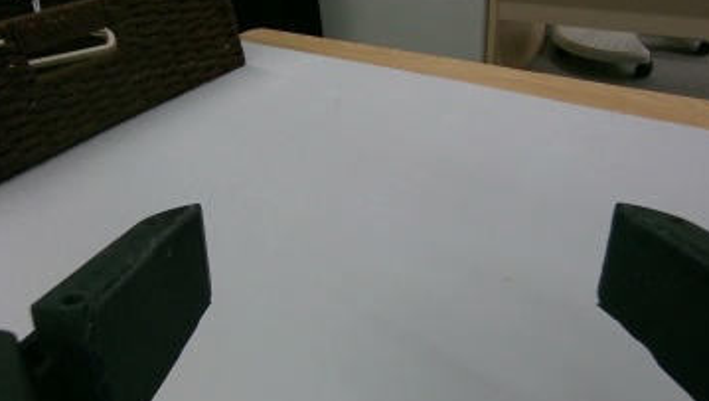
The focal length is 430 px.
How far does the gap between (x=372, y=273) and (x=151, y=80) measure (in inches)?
14.18

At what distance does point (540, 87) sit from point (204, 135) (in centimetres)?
35.0

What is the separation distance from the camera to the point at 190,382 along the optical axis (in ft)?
0.72

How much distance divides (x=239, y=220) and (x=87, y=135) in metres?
0.24

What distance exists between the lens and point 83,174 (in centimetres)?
39.2

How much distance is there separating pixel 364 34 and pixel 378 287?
166.6 cm

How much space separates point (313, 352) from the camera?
224 millimetres

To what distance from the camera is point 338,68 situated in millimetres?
513

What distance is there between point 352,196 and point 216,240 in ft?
0.33

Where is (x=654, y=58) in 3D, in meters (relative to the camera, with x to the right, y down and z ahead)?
(1.230, -0.583, 1.708)

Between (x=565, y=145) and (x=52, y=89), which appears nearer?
(x=565, y=145)

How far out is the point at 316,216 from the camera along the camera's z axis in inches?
12.07

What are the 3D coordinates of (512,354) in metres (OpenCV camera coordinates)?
(0.077, 0.075, 0.209)

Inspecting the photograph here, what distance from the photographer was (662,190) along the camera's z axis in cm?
28.1

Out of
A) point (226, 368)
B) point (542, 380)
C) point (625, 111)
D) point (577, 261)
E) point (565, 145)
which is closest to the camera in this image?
point (542, 380)

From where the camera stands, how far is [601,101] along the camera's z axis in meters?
0.41

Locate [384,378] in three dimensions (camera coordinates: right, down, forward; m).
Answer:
(0.014, 0.086, 0.209)

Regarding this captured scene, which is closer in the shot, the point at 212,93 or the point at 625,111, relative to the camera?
the point at 625,111

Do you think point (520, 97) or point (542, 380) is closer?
point (542, 380)

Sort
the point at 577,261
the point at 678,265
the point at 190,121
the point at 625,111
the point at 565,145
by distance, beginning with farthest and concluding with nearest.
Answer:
the point at 190,121 > the point at 625,111 > the point at 565,145 > the point at 577,261 > the point at 678,265

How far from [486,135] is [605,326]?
0.19 m

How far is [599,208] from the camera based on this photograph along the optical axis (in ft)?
0.91

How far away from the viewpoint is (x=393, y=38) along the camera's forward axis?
1670mm
